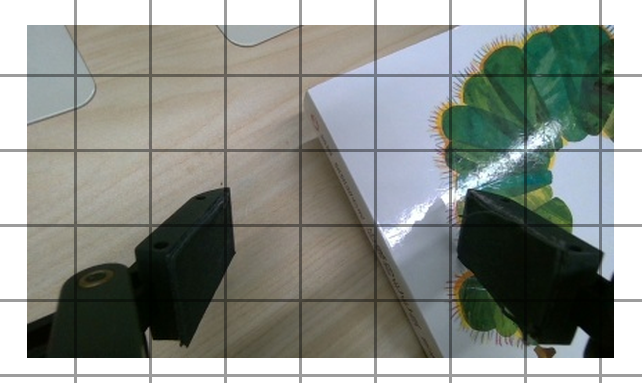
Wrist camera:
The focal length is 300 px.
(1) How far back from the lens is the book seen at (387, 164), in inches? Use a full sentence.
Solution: The book seen at (387, 164) has a depth from the camera of 3.8 in.
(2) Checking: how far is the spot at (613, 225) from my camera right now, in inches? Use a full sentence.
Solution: The estimated depth of the spot at (613, 225) from the camera is 4.1 in.
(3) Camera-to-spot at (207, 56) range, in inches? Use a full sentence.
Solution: Seen from the camera, the spot at (207, 56) lies at a depth of 5.6 in.
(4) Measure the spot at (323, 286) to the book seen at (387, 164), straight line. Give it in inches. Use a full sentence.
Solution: The vector from the spot at (323, 286) to the book seen at (387, 164) has a length of 2.1 in.
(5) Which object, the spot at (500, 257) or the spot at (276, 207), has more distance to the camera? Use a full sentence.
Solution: For the spot at (500, 257) versus the spot at (276, 207), the deeper object is the spot at (276, 207).
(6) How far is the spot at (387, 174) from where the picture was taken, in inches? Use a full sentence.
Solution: Measured from the camera, the spot at (387, 174) is 3.8 in away.
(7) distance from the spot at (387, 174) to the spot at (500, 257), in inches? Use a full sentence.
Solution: The distance of the spot at (387, 174) from the spot at (500, 257) is about 1.5 in.
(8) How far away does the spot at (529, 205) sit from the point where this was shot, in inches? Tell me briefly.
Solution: The spot at (529, 205) is at a depth of 4.2 in.
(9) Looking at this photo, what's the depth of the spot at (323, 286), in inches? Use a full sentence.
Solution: From the lens, the spot at (323, 286) is about 4.6 in away.
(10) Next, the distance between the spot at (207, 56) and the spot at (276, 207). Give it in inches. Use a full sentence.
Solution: The estimated distance from the spot at (276, 207) to the spot at (207, 56) is 3.2 in.
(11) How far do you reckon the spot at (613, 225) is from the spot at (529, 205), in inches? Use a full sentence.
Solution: The estimated distance from the spot at (529, 205) to the spot at (613, 225) is 1.1 in.
